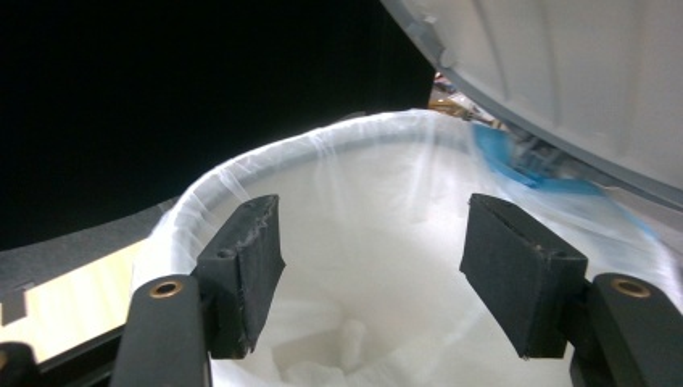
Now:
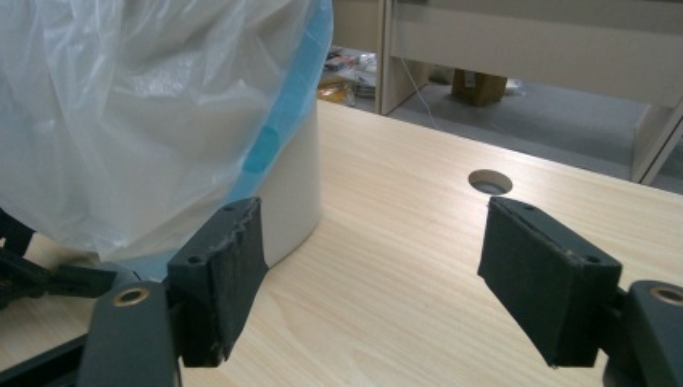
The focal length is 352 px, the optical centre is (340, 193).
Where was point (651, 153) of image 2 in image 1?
out of view
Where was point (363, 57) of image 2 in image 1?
hidden
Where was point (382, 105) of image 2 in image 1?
hidden
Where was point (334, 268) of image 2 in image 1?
out of view
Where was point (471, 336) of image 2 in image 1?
out of view
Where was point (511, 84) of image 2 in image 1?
hidden
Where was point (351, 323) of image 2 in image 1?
out of view
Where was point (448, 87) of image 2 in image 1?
hidden
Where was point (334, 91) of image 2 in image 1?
hidden
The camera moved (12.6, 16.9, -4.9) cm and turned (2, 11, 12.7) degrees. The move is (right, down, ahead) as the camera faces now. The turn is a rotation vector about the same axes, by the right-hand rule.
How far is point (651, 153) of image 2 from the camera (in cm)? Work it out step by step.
Same point in image 1: out of view, so can't triangulate
Depth by eye ~ 130.3 cm
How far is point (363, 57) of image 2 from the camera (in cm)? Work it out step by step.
Same point in image 1: hidden, so can't triangulate
Depth by eye ~ 228.4 cm
